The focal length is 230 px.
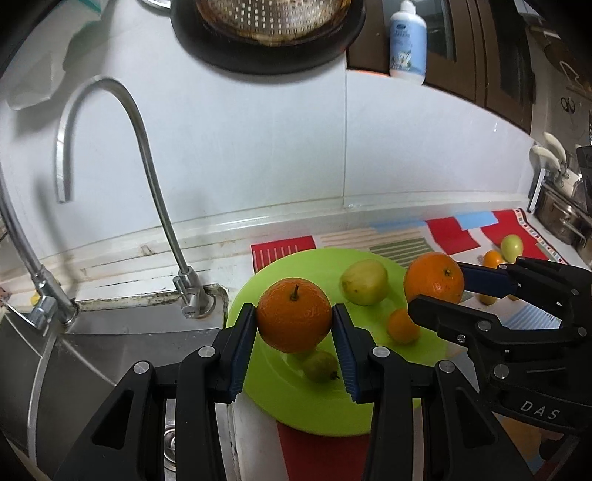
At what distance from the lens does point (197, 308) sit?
228 mm

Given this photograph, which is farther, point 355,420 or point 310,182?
point 310,182

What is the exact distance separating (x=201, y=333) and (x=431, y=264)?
0.24 metres

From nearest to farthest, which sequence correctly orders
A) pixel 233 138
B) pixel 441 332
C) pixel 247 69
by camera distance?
pixel 441 332 < pixel 247 69 < pixel 233 138

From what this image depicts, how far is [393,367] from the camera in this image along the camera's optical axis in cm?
6.6

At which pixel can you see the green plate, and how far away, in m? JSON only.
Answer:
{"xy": [296, 403], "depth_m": 0.147}

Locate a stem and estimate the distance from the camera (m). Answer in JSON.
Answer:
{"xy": [295, 292], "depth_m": 0.107}

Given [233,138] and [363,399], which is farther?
[233,138]

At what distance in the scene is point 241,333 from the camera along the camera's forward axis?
9.0 cm

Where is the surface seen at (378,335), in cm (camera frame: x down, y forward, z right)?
(8.3, 20.2, 8.4)

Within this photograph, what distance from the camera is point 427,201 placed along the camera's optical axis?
35.2 centimetres

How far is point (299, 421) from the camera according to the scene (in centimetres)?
13.2

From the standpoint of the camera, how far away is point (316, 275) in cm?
26.5

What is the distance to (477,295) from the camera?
0.753ft

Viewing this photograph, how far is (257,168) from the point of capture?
27.6 cm

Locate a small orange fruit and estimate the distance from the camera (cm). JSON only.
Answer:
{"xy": [402, 326], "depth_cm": 18.2}

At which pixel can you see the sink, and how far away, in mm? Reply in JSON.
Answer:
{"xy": [111, 355], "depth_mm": 203}

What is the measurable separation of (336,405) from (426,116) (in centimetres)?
39.0

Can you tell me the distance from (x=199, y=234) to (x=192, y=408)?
0.922ft

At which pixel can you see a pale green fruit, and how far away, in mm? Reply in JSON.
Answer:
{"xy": [365, 281], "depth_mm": 212}

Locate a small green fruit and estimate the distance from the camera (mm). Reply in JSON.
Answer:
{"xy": [319, 366], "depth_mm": 160}

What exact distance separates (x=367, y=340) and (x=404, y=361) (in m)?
0.02

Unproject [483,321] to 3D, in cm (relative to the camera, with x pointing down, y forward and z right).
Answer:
(3.3, 7.5, 8.8)
